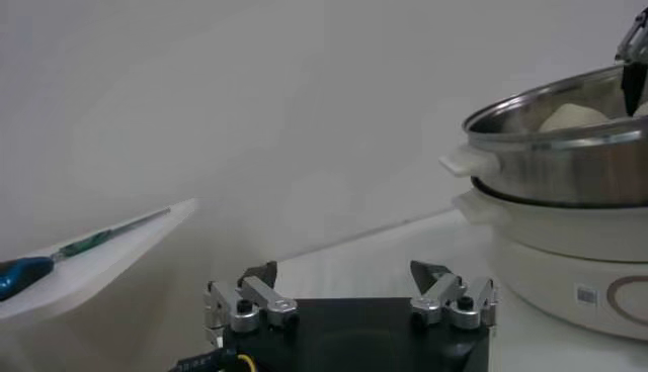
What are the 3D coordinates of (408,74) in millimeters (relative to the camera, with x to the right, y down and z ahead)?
(158, -223, 643)

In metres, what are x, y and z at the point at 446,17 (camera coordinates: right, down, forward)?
(0.222, -0.320, 0.616)

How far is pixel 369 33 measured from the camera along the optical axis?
622 mm

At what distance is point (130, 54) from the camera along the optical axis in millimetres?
623

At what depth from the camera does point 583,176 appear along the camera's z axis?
27.3 cm

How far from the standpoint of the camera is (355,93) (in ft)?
2.14

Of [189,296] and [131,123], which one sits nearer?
[131,123]

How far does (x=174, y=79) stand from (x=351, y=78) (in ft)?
1.12

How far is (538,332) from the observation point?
35.2cm

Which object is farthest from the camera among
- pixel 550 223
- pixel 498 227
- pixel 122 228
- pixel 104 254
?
pixel 122 228

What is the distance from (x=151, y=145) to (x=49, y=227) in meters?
0.31

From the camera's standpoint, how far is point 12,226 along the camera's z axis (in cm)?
72.1

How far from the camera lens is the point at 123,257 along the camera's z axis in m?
0.40

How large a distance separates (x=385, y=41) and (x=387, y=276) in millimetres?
429

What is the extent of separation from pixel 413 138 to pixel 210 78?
419mm

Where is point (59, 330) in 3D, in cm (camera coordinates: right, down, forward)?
(-66.6, 35.0, 81.7)

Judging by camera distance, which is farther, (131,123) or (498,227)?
(131,123)

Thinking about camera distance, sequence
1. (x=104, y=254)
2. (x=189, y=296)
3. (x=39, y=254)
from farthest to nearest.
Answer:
(x=189, y=296) → (x=39, y=254) → (x=104, y=254)

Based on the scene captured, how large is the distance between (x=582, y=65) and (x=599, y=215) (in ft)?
1.70

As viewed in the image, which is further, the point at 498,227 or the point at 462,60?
the point at 462,60

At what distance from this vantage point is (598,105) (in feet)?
1.47

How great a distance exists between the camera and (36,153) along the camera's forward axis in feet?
2.20

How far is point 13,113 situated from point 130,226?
35.0 cm
